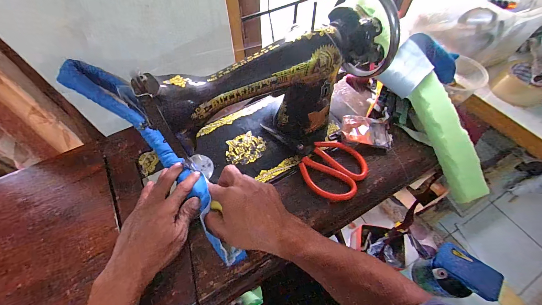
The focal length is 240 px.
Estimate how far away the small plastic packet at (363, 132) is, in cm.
43.8
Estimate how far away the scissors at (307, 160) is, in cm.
42.8
